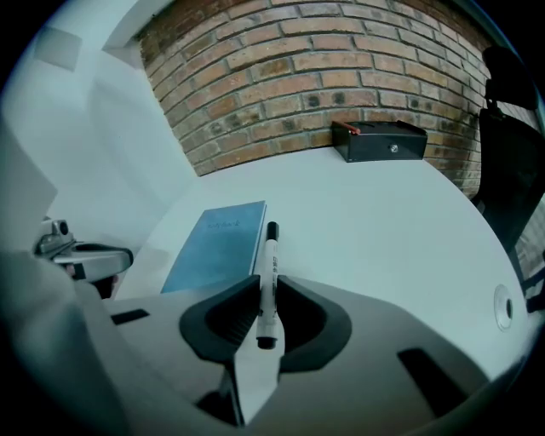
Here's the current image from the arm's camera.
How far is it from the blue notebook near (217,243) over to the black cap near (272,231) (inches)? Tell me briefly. 3.7 inches
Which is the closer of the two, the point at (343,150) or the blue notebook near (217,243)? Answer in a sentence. The blue notebook near (217,243) is in front.
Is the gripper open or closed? The gripper is mostly closed, with its jaws around a marker.
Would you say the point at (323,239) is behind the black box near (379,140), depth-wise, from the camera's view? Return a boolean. False
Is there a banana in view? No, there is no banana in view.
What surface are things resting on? A white tabletop
